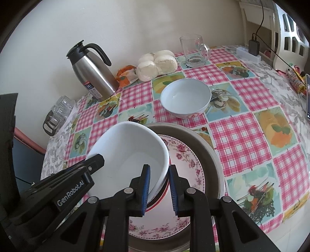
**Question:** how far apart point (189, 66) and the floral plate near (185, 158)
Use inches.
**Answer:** 14.3 inches

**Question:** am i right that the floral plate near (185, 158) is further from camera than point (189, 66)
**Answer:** No

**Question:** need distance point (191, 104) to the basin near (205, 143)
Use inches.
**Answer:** 4.6 inches

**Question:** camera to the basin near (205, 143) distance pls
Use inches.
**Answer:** 6.8 inches

